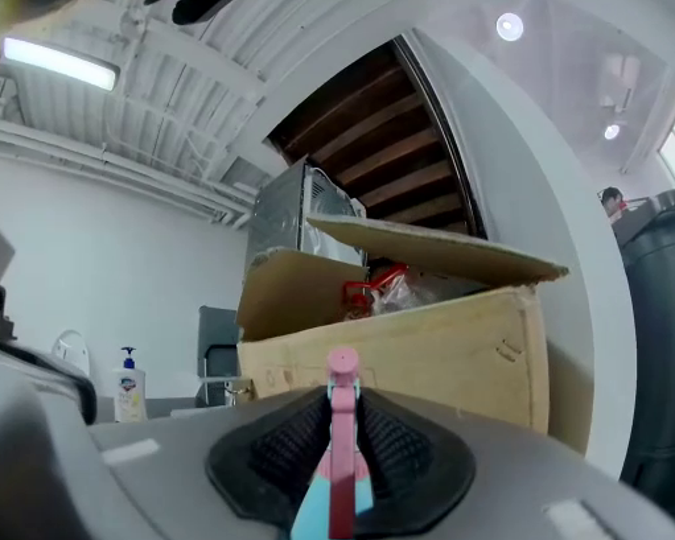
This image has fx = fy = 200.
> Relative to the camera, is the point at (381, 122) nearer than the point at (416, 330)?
no
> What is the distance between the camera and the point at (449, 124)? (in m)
1.38
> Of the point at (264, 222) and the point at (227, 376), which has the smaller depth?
point at (264, 222)
